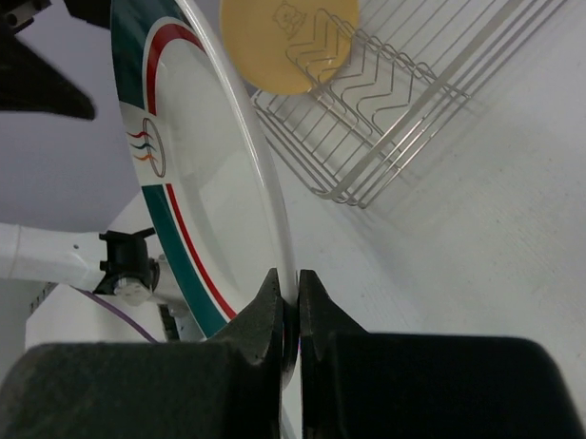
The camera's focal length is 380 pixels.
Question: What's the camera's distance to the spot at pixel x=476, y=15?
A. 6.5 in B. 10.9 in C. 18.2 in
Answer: C

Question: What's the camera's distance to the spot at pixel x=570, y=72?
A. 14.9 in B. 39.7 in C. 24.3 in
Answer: A

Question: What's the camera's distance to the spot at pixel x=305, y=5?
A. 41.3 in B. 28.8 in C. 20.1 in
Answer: C

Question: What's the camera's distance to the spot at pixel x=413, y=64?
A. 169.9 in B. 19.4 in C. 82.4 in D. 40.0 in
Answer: B

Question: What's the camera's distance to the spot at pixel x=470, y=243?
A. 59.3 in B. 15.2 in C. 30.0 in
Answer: B

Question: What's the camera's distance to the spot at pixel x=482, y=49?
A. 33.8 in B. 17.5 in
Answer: B

